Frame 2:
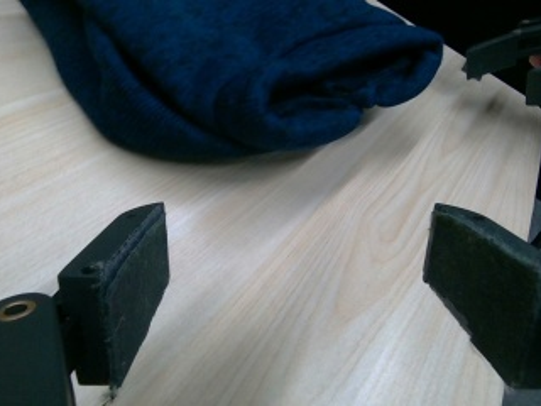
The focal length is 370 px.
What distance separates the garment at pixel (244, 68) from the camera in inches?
6.2 inches from the camera.
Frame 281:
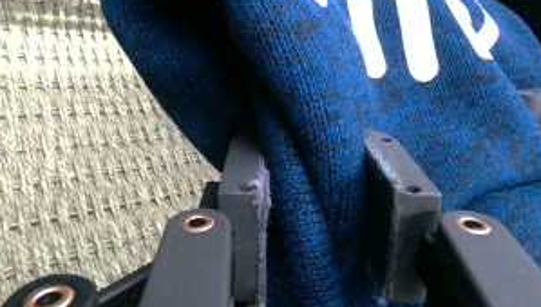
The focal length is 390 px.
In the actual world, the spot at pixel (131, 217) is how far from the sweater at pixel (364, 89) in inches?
Estimated: 8.4 inches.
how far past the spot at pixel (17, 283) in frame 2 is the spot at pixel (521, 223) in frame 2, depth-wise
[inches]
I'd say 4.5 inches.
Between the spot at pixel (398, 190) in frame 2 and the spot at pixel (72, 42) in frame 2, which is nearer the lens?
The spot at pixel (72, 42) in frame 2 is in front.
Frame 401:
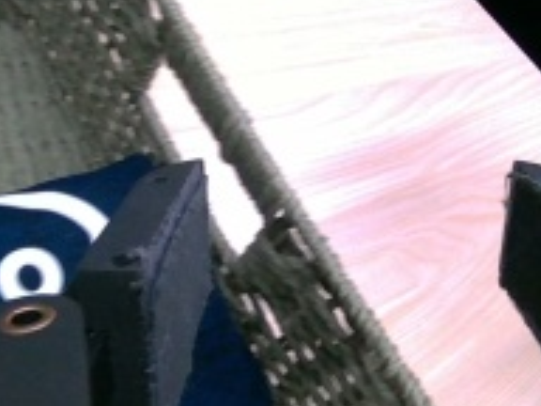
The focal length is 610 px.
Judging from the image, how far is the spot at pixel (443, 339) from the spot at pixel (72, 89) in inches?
It's about 9.6 inches.
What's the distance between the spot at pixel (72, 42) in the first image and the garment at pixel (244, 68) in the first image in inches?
I get 3.4 inches.
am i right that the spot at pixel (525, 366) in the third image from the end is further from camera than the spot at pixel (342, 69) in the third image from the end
no
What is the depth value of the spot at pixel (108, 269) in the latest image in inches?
That's 3.0 inches.
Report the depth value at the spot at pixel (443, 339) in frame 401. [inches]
I'd say 13.7 inches.
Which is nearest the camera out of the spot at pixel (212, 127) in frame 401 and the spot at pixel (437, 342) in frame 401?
The spot at pixel (212, 127) in frame 401 is closest.
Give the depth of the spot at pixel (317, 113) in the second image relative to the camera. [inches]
Close to 3.3 inches.
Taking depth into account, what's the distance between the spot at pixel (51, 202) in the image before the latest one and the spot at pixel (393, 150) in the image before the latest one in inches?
9.0 inches or so.
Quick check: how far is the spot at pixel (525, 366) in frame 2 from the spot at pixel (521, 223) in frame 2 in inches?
It comes to 7.7 inches.
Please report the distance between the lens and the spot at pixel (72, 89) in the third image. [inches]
12.2 inches, roughly.
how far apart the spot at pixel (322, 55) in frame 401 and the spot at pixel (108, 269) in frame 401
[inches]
They're about 16.0 inches apart.
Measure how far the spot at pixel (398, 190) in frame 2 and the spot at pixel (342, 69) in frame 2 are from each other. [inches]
My estimate is 2.9 inches.
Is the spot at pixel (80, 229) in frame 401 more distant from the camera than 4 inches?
yes
